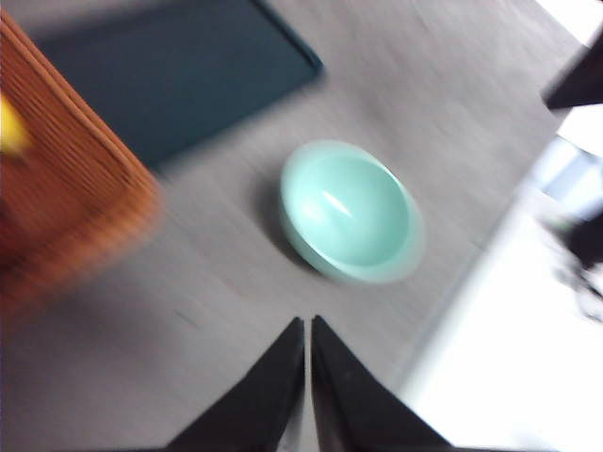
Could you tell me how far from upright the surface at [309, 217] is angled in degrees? roughly 81°
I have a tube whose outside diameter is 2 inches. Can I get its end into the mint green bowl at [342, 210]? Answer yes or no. yes
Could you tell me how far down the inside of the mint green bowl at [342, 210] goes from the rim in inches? roughly 2 inches
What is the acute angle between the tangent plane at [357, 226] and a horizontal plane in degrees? roughly 29°
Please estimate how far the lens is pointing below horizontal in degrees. roughly 55°
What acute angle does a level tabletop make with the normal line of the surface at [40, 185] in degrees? roughly 86°
